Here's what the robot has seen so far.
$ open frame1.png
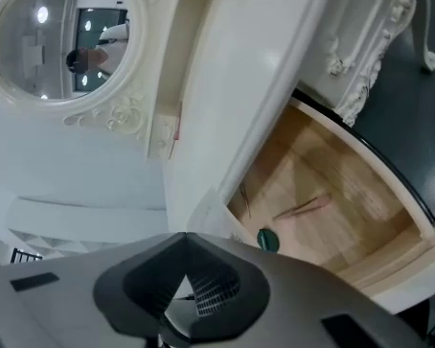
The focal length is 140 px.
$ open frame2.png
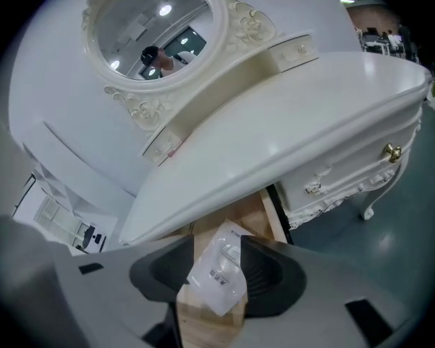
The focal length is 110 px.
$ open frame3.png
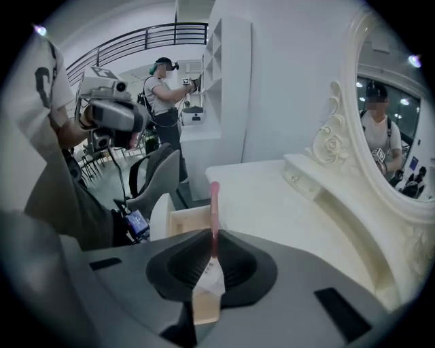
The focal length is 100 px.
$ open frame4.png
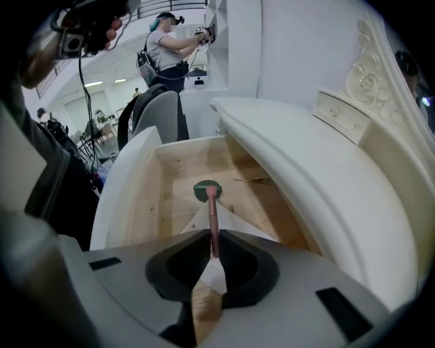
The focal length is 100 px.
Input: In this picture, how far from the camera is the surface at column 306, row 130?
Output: Maybe 113 mm.
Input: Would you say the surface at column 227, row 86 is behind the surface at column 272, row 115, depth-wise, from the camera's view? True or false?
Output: true
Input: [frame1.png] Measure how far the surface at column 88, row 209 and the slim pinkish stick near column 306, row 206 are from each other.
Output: Straight line: 1165 mm.
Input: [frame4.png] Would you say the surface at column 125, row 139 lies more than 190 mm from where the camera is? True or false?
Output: true
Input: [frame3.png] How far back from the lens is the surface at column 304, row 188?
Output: 287 mm, roughly.
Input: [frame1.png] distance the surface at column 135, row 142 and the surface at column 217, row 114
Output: Around 520 mm, point to point.
